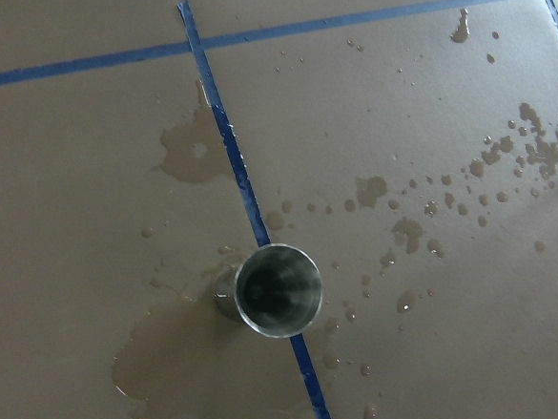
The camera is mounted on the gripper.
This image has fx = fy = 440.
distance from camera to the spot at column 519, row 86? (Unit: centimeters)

roughly 42.5cm

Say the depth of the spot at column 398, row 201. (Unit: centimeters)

roughly 39.0cm

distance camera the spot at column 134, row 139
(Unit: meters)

roughly 0.390m

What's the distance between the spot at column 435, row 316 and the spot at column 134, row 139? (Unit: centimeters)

roughly 29.9cm

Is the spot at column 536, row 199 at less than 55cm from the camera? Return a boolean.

true

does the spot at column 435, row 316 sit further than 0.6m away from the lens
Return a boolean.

false

